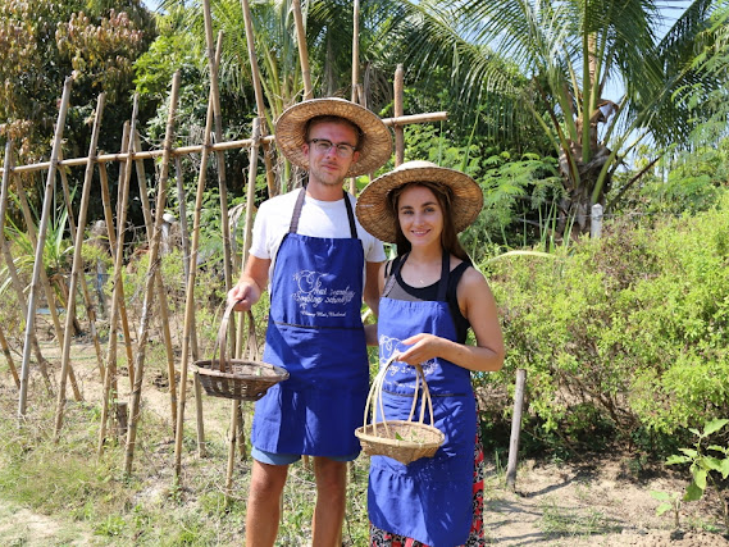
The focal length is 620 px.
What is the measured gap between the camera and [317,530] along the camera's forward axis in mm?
2295

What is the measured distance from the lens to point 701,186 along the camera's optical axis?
653 centimetres

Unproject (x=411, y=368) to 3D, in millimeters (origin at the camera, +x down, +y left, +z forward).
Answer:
(306, -153, 2014)

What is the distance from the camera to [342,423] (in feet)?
7.30

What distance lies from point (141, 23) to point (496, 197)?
10357mm

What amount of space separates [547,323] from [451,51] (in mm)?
6005

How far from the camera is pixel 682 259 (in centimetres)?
325

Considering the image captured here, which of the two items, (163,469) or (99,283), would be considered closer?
(163,469)

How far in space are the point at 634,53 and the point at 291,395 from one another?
654 centimetres

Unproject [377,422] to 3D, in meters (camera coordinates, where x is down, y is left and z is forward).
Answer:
(0.50, -0.04, 2.11)

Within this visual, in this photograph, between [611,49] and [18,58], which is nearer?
[611,49]

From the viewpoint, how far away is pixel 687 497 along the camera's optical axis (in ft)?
9.32

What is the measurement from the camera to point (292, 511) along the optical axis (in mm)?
3181

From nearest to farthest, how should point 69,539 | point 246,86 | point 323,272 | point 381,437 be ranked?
point 381,437, point 323,272, point 69,539, point 246,86

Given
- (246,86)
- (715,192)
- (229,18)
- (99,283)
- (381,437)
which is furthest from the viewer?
(246,86)

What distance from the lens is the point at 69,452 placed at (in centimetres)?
387

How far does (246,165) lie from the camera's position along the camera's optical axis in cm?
1160

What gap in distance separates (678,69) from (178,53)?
8.02 metres

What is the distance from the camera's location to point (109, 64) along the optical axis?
40.2 feet

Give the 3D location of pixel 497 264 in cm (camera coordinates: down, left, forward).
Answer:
(-6, -95, 445)

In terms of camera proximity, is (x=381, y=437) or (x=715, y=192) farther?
(x=715, y=192)

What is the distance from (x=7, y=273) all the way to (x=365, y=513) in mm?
5843

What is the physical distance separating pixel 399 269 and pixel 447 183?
1.11 feet
